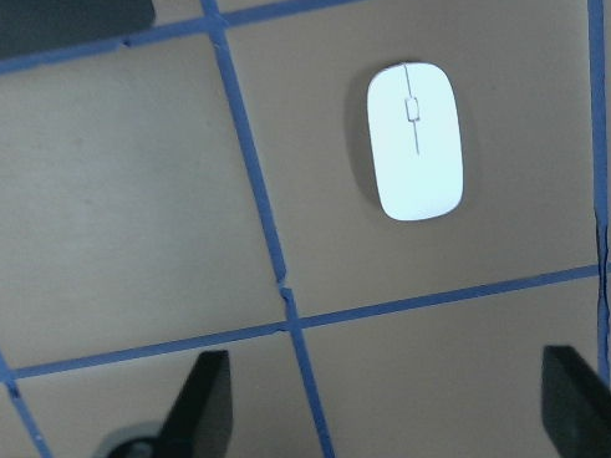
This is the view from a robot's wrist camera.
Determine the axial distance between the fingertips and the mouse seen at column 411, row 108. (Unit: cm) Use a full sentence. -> Along the tool axis, the mouse seen at column 411, row 108 sits beyond the tool tip by 22.3 centimetres.
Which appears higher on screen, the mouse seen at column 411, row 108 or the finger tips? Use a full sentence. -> The mouse seen at column 411, row 108 is higher in the image.
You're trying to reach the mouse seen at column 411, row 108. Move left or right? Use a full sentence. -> The mouse seen at column 411, row 108 lies to the gripper's right.
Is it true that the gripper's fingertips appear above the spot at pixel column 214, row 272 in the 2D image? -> No.
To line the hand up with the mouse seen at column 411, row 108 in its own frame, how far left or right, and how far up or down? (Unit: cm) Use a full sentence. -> The alignment correction needed for the mouse seen at column 411, row 108 in the tool frame is 3.3 centimetres right and 6.6 centimetres up.
